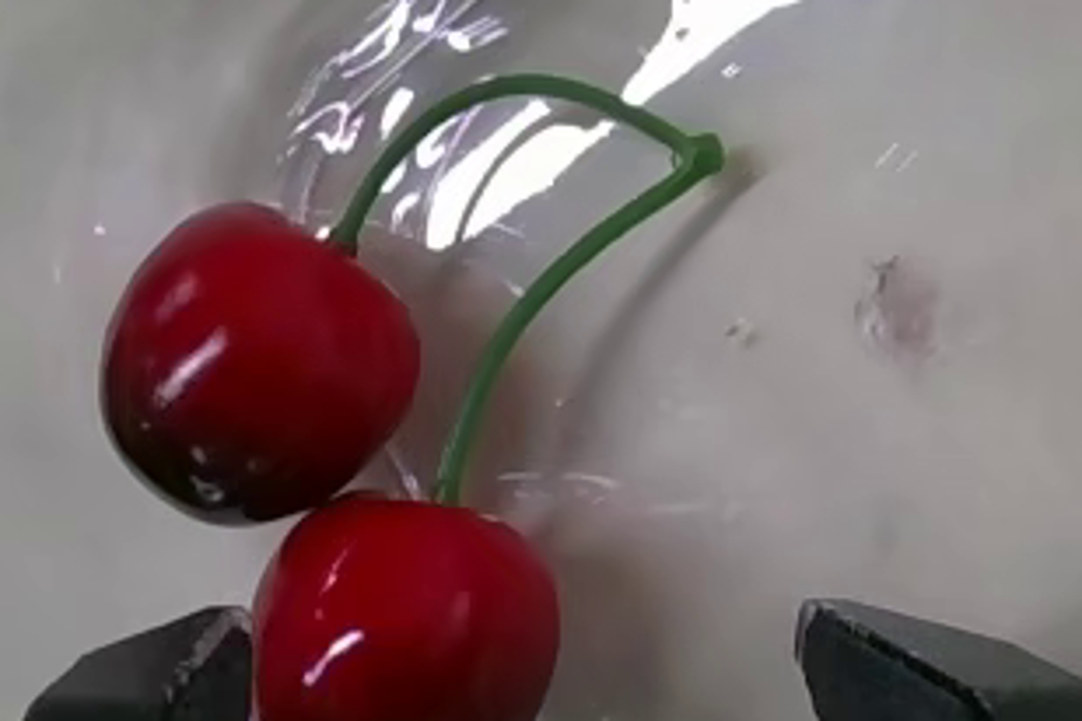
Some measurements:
The true width of the red cherry at <260, 358> is 2.7 cm.
The segment joining the thin green stem at <705, 152> and the red cherry at <260, 358> has a length of 4.4 cm.
The thin green stem at <705, 152> is at a depth of 12.2 cm.
